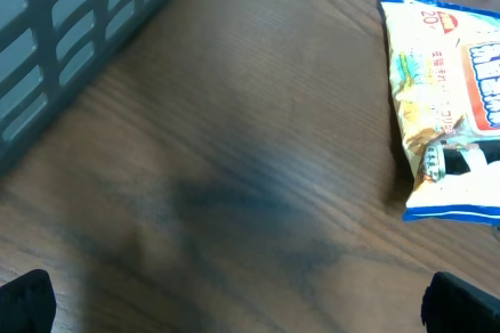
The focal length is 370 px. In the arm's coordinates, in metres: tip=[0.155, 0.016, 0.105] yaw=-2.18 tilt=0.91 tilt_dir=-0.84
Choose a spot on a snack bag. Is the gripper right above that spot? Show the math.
Snack bag: at (498, 135)
Where the gripper would land: (179, 309)
Gap right in the picture ≈ 0.185 m
Gap up in the picture ≈ 0.105 m
Picture right, in the arm's axes = (cos(yaw), sin(yaw)) = (cos(-2.18), sin(-2.18)) = (-0.572, -0.820)
Picture up, in the arm's axes = (-sin(yaw), cos(yaw)) = (0.820, -0.572)
Move = gap right * picture right + gap up * picture up = 0.185 * (-0.572, -0.820) + 0.105 * (0.820, -0.572) = (-0.020, -0.212) m
Goal = tip + move = (0.155, 0.016) + (-0.020, -0.212) = (0.135, -0.196) m
Distance to move = sqrt((-0.020)^2 + (-0.212)^2) = 0.213 m
Lined up (within 0.02 m)? 0.213 >= 0.02, so no
